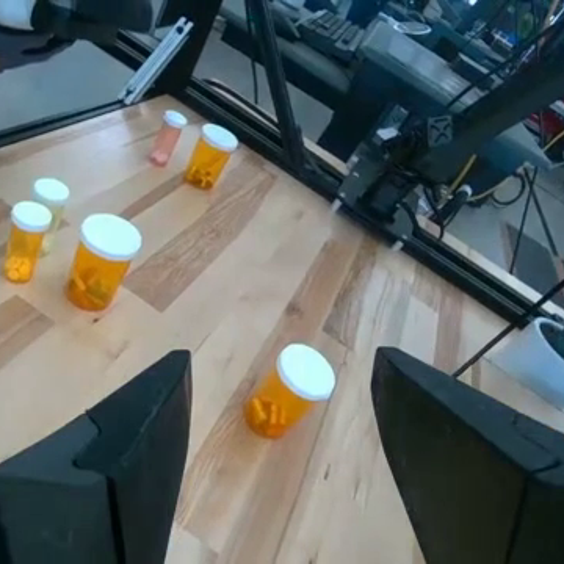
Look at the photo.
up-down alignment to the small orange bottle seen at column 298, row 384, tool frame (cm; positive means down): 13.4
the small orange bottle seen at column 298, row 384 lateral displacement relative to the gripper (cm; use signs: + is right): 3.2
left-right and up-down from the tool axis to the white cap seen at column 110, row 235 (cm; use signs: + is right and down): [-10.4, 4.1]
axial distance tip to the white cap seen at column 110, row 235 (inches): 10.4
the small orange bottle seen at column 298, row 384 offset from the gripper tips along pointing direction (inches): 8.3
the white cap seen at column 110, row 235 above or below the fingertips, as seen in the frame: above
